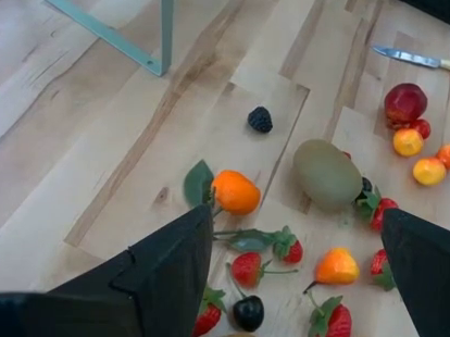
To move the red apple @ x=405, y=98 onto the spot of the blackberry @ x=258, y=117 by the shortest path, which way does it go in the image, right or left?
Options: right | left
left
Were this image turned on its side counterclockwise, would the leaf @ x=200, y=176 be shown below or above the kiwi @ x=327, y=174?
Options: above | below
below
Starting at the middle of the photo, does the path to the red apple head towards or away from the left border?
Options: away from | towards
away from
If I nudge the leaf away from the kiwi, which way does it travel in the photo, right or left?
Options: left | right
left
